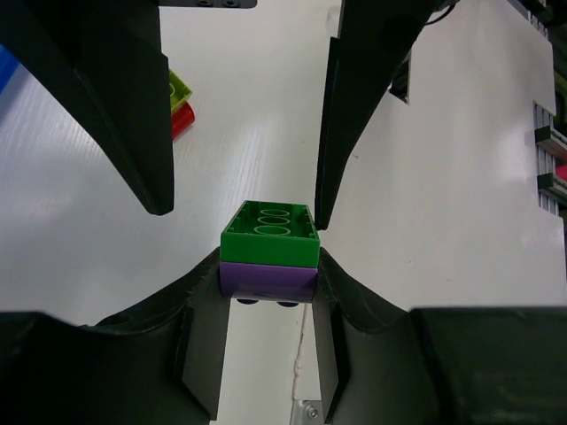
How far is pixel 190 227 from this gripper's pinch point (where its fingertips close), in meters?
0.20

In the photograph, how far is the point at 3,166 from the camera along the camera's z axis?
0.864 ft

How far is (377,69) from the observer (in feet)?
0.27

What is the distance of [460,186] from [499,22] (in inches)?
17.06

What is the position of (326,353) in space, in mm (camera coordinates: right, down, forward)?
(10, 37, 91)

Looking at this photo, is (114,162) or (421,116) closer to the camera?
(114,162)

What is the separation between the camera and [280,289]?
11.6 cm

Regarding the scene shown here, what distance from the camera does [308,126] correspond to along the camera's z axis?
1.381ft

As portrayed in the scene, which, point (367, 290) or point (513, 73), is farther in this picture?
point (513, 73)

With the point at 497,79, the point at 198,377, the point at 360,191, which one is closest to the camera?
the point at 198,377

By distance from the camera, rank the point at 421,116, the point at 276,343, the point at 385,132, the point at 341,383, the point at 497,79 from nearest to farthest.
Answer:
1. the point at 341,383
2. the point at 276,343
3. the point at 385,132
4. the point at 421,116
5. the point at 497,79

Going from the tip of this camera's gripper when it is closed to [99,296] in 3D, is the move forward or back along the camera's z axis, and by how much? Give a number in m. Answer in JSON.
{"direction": "forward", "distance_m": 0.132}

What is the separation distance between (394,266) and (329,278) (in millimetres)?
367

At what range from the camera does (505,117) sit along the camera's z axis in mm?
666

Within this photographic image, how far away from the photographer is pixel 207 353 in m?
0.10

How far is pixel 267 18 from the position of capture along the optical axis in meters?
0.42

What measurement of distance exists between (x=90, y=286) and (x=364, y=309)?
0.879 ft

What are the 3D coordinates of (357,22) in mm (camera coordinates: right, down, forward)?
(15, -40, 73)

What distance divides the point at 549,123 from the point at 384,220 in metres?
0.59

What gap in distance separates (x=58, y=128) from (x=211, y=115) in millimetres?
137

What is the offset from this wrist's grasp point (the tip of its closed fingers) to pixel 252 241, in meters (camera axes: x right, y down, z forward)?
(-0.004, -0.010, -0.039)

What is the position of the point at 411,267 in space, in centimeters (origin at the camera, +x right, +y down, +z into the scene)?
(16.6, 7.3, 46.1)

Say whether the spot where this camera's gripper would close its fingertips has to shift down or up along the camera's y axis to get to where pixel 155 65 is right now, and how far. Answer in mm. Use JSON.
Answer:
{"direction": "up", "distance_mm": 71}

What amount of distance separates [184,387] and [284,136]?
34.7cm

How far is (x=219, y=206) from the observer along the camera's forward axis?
0.35 meters

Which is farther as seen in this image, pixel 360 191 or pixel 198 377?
pixel 360 191

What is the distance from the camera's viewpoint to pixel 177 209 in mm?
325
